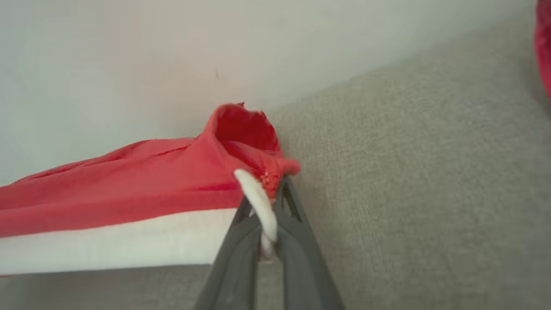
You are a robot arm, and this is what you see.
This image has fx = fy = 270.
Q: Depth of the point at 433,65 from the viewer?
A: I'd say 6.7 in.
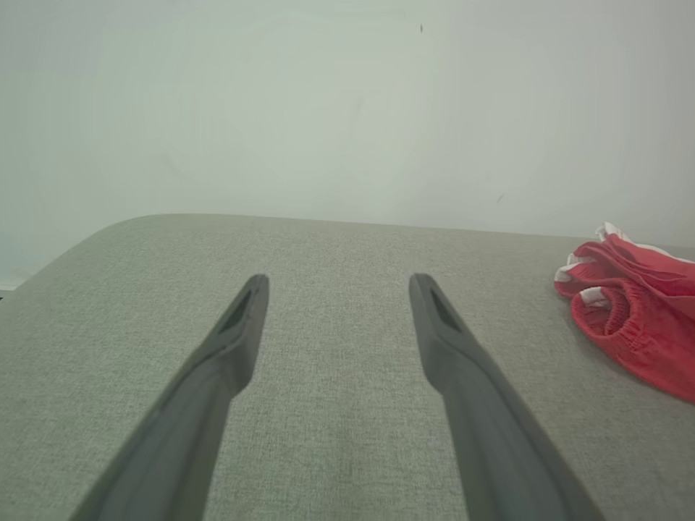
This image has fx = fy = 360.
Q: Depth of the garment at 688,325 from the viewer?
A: I'd say 9.4 in.
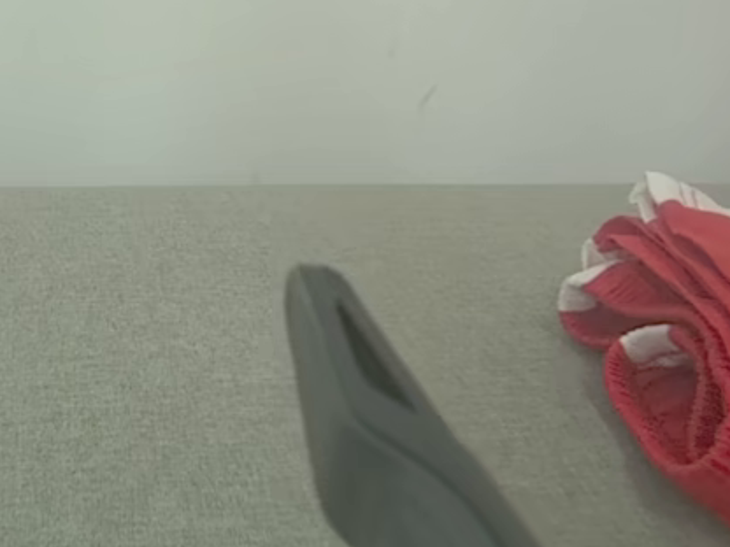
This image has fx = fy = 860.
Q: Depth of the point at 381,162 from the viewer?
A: I'd say 26.6 in.
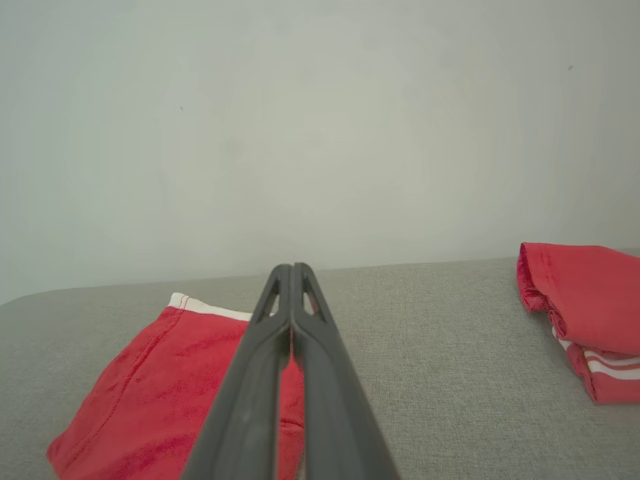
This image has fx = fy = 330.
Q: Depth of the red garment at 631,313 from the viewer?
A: I'd say 8.9 in.
